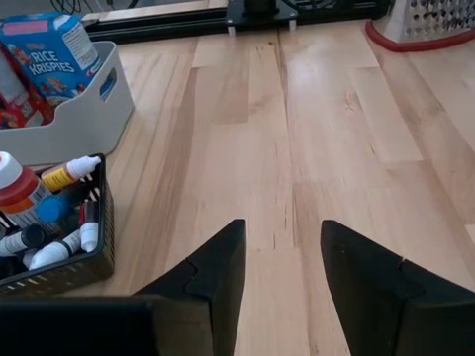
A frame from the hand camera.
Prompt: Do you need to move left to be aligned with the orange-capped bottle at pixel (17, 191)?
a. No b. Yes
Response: b

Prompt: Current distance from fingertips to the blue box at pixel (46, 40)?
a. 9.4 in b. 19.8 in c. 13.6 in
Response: c

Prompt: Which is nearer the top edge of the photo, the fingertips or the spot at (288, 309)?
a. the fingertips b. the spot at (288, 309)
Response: a

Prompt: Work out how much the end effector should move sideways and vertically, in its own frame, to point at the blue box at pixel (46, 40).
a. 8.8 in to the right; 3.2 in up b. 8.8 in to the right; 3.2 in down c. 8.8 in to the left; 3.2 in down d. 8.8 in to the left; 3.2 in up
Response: d

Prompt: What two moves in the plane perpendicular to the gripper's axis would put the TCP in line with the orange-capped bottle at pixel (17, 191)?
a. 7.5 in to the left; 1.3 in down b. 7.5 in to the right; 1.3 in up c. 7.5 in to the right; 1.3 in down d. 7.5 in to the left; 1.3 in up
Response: a

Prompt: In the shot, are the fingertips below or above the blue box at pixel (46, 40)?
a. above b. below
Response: b

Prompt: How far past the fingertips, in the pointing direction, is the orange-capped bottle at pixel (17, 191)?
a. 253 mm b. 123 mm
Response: b

